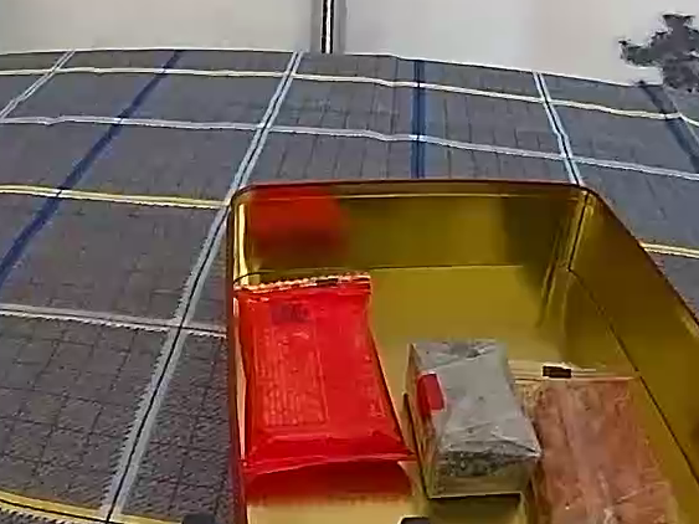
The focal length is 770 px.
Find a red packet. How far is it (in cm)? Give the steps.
Location: (315, 394)
Endpoints: (245, 384), (380, 366)
Apparent span = √((380 - 245)² + (384 - 366)²) = 136 px
Physical span ≈ 5.3 cm
Depth = focal length · physical span / apparent span = 770 · 5.3 / 136 = 30.0 cm
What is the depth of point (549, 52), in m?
0.754
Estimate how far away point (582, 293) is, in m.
0.353
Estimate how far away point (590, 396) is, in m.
0.281
